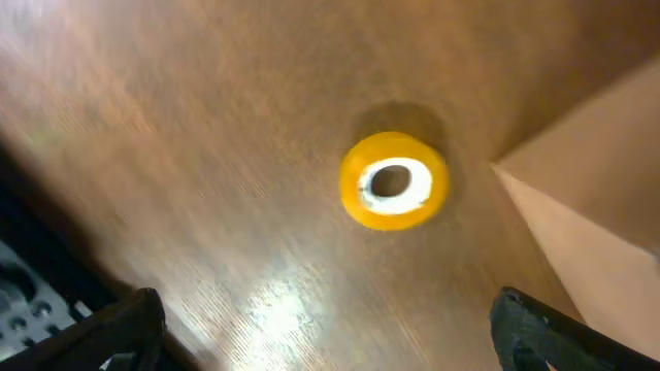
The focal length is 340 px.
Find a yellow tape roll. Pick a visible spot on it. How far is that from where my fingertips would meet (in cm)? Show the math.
Where the fingertips would meet: at (327, 304), depth ≈ 9.5 cm
Yellow tape roll: at (390, 148), depth ≈ 17.5 cm
Ahead = object depth - fingertip depth = 17.5 - 9.5 = 8.0 cm
Right of the fingertips ≈ 3.2 cm
Down from the fingertips ≈ -5.3 cm
Distance = sqrt(ahead^2 + right^2 + down^2) = sqrt(8.0^2 + 3.2^2 + (-5.3)^2) = 10.1 cm
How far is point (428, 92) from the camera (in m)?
0.184
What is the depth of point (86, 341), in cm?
6.6
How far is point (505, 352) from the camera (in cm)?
8.9
